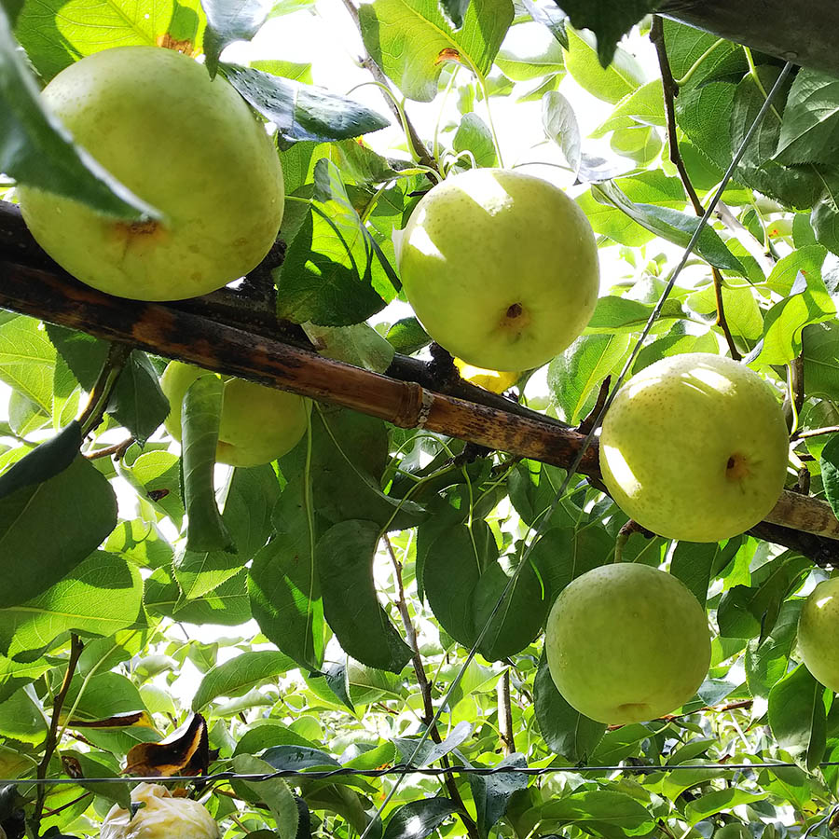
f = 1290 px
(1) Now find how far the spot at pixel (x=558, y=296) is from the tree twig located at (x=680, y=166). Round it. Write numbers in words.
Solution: sixteen centimetres
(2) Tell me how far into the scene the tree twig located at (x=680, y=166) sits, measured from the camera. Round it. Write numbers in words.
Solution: sixty-eight centimetres
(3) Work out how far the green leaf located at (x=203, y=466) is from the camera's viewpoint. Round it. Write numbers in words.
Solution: fifty-eight centimetres
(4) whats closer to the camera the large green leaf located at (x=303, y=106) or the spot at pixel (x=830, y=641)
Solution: the large green leaf located at (x=303, y=106)
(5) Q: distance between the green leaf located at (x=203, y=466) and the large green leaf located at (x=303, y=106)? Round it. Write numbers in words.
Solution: seventeen centimetres
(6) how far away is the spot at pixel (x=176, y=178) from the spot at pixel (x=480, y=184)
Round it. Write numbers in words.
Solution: fifteen centimetres
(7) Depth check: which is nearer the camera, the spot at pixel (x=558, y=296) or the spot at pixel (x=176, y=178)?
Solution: the spot at pixel (x=176, y=178)
